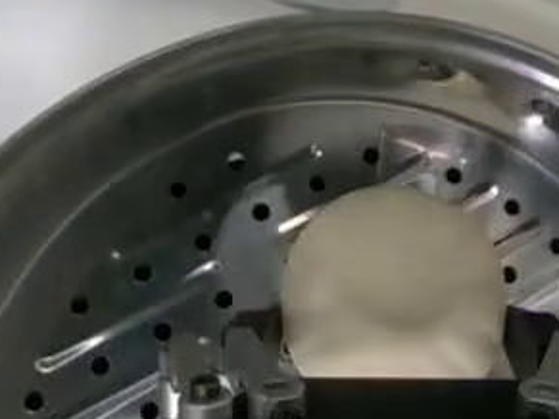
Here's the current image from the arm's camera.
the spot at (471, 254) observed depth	23 cm
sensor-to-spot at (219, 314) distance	26 cm
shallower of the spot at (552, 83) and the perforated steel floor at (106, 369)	the spot at (552, 83)
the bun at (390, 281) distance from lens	23 cm
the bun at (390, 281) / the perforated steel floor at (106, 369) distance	11 cm
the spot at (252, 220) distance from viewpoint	25 cm
